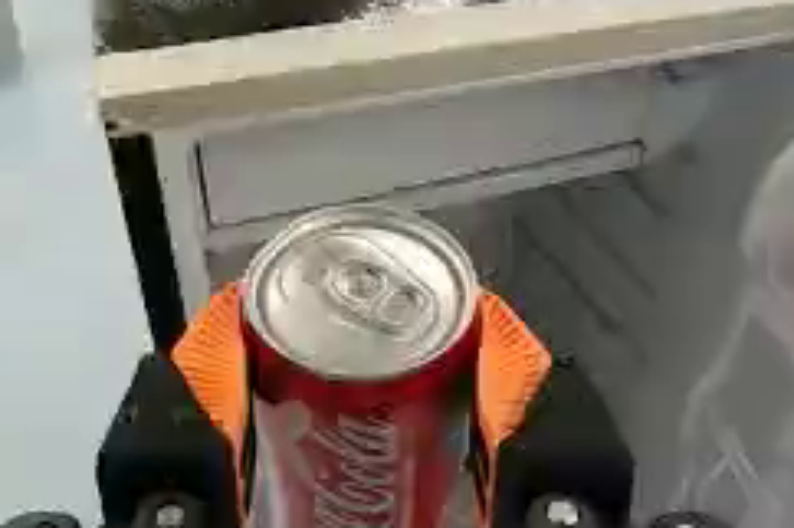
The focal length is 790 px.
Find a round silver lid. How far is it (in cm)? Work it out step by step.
Location: (359, 293)
Edge pixels: (244, 293), (477, 293)
Apparent size = 477 − 244 = 233 px
Physical size ≈ 5.5 cm
Distance = focal length × physical size ÷ apparent size = 790 × 5.5 ÷ 233 = 18.6 cm
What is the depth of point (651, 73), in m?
0.558
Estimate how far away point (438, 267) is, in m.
0.196
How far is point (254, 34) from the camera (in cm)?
42.2
